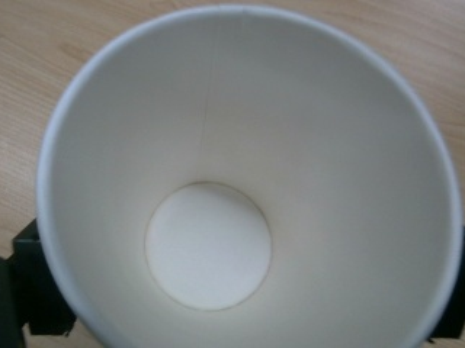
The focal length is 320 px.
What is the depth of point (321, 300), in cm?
8.0
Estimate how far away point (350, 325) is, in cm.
6.6
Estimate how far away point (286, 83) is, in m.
0.079
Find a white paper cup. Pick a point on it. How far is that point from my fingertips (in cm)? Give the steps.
Where the fingertips would meet: at (226, 192), depth ≈ 11.2 cm
White paper cup: at (250, 206), depth ≈ 13.8 cm
Forward = object depth - fingertip depth = 13.8 - 11.2 = 2.6 cm
Right of the fingertips ≈ 1.3 cm
Down from the fingertips ≈ 0.8 cm
Total distance = √(forward² + right² + down²) = √(2.6² + 1.3² + 0.8²) = 3.0 cm
